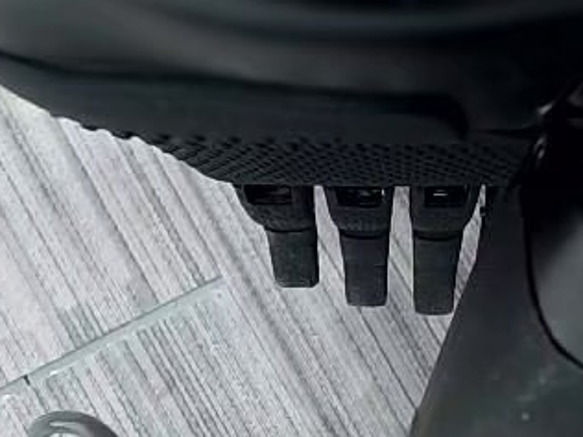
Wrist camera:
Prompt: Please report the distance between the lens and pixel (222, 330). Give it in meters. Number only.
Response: 0.638

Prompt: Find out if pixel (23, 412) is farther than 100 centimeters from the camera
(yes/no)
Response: No

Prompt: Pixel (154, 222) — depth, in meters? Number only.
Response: 0.671

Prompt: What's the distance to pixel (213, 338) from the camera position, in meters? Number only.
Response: 0.638

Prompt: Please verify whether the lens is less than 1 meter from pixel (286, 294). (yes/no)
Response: Yes

